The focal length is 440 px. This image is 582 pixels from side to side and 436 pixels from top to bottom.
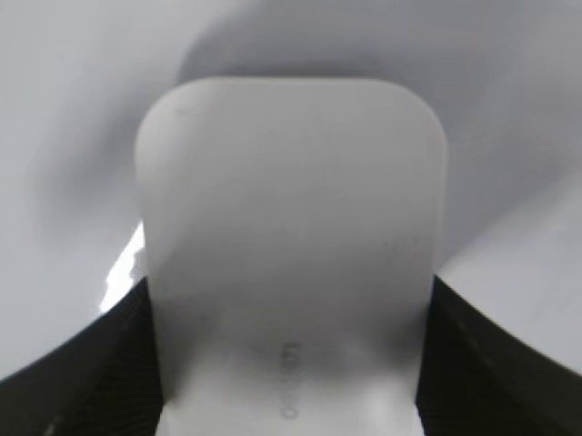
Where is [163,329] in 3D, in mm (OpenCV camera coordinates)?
(-29, 28, 99)

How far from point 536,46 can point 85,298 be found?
0.518 ft

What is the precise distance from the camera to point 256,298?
9.8 centimetres

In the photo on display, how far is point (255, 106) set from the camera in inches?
3.49

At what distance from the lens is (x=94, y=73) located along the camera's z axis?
12.0 centimetres

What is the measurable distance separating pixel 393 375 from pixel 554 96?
89 millimetres

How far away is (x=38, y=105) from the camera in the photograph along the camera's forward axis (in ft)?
0.407

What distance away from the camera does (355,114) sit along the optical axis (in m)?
0.090

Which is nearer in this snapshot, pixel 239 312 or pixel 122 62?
pixel 239 312

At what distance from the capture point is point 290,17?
0.116m

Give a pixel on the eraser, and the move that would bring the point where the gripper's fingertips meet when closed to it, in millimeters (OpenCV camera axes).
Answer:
(291, 245), offset (1, -16, -26)

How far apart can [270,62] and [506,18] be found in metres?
0.063

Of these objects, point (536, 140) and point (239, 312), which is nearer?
point (239, 312)

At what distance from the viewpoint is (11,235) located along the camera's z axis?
0.472ft

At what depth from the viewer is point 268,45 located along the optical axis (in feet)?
0.389

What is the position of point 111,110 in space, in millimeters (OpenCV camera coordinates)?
(-50, -25, 125)

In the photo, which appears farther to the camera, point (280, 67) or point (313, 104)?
point (280, 67)

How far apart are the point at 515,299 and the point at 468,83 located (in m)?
0.083
